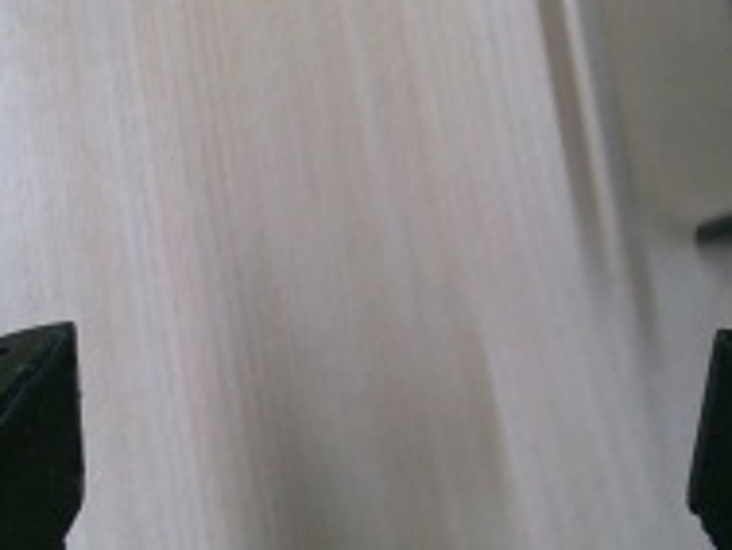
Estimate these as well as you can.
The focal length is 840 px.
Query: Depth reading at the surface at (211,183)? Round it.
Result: ~15 centimeters.
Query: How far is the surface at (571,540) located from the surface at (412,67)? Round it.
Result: ~9 centimeters.
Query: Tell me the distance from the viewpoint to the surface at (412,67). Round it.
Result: ~16 centimeters.
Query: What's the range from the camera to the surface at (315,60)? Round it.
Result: ~15 centimeters.
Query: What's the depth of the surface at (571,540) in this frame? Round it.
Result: ~15 centimeters.
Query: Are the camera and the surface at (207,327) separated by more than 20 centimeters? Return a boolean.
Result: False
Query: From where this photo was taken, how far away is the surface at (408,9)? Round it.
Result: ~16 centimeters.
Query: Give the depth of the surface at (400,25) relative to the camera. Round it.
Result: ~16 centimeters.
